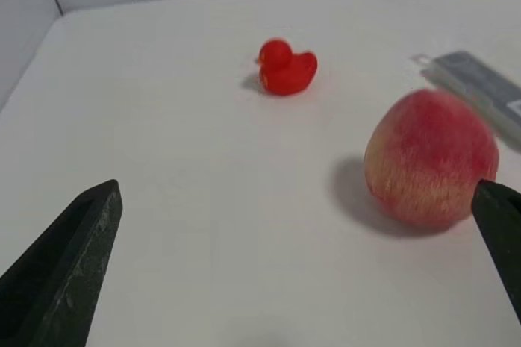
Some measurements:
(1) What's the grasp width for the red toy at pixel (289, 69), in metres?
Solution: 0.047
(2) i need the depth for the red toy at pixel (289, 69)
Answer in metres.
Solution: 0.400
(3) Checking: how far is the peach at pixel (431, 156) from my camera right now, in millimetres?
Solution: 255
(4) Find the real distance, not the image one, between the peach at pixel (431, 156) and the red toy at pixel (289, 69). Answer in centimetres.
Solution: 18.0
